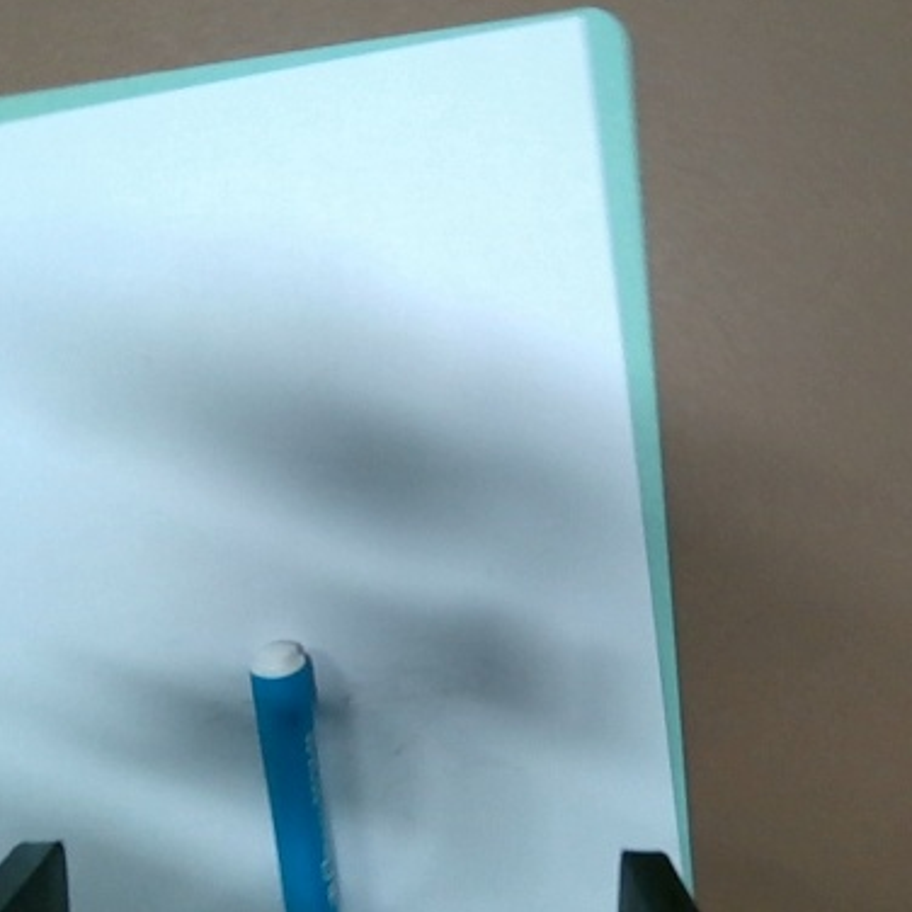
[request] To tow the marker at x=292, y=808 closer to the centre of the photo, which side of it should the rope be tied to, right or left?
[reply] Right.
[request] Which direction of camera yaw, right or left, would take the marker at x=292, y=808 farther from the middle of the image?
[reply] Right.
